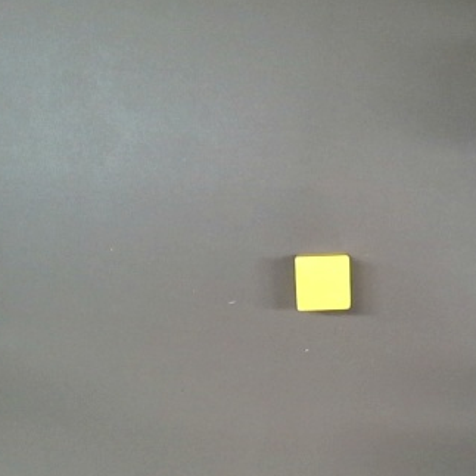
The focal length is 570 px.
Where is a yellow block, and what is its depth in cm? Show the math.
Location: (324, 277)
Endpoints: (295, 282), (350, 282)
Span in the image = 350 - 295 = 55 px
Physical span ≈ 5.0 cm
Depth = focal length · physical span / span in the image = 570 · 5.0 / 55 = 51.8 cm
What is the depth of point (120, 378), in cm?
59.3
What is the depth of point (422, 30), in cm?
52.6
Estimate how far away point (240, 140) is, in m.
0.547
